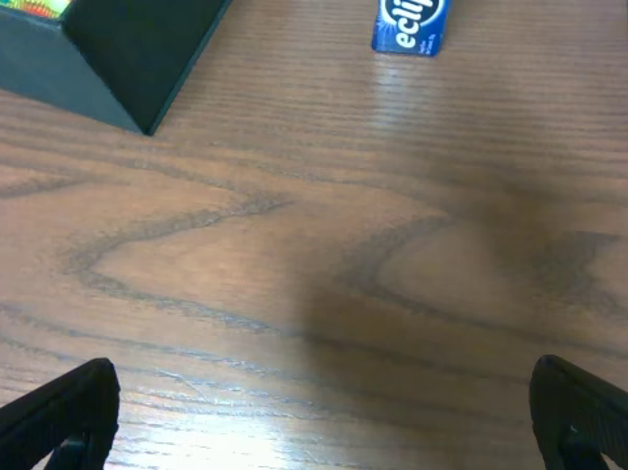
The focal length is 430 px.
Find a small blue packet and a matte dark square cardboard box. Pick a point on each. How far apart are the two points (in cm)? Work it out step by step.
Small blue packet: at (410, 21), depth ≈ 22.4 cm
Matte dark square cardboard box: at (101, 61), depth ≈ 18.6 cm
Offset in the image plane ≈ 14.8 cm
Depth offset = 22.4 - 18.6 = 3.8 cm
Distance = √(offset in the image plane² + depth offset²) = √(14.8² + 3.8²) = 15.3 cm
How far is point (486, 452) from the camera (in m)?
0.17
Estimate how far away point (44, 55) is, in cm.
18.7
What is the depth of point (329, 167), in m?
0.22
